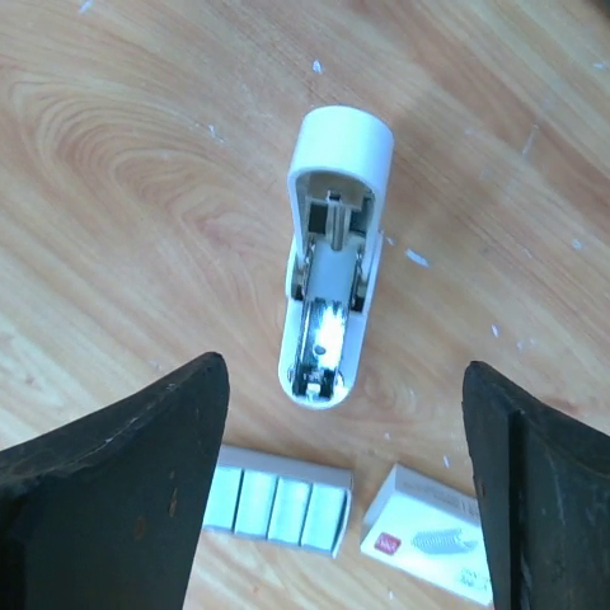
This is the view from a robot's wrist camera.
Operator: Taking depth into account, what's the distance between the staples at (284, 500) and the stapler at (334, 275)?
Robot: 88 mm
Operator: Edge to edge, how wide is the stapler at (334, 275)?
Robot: 27 mm
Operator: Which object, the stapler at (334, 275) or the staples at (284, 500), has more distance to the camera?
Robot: the staples
